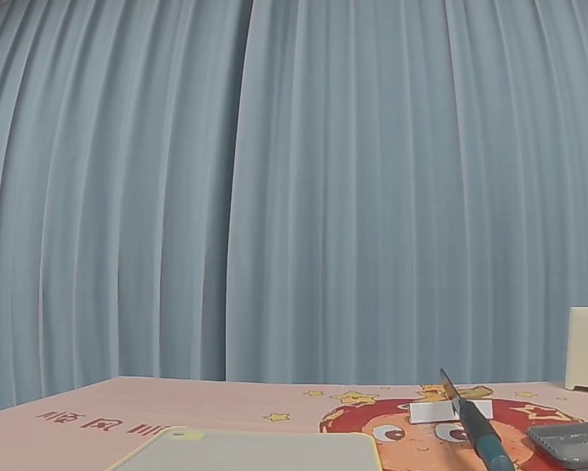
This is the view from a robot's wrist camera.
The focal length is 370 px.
Can you tell me whether the surface at (190, 462) or the surface at (382, 284) is closer to the camera? the surface at (190, 462)
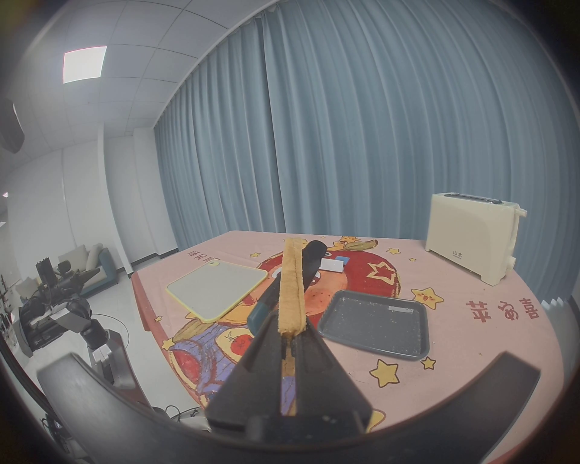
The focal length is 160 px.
Can you tell me whether the surface at (227, 361) or the surface at (188, 170) is closer to the camera? the surface at (227, 361)
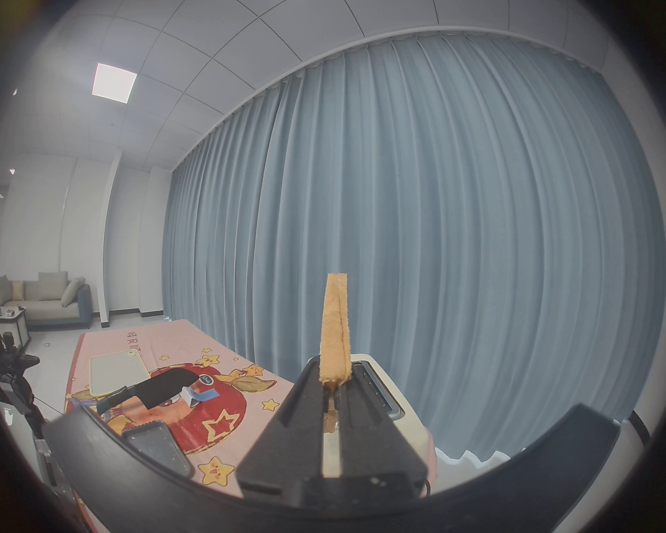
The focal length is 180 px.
Can you tell me whether the surface at (228, 207) or the surface at (408, 325) is closer to the camera? the surface at (408, 325)
